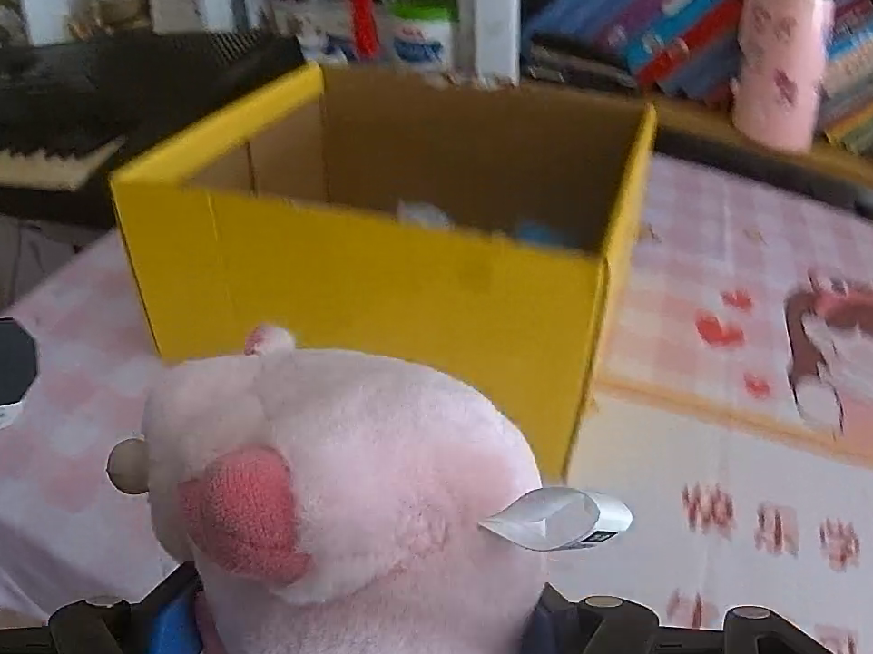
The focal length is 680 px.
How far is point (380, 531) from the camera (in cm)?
9.0
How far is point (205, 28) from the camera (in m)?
0.807
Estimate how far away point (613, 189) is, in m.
0.396
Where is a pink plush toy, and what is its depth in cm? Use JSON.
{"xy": [328, 487], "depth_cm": 9.0}
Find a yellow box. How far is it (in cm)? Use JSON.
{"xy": [257, 217], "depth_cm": 28.1}
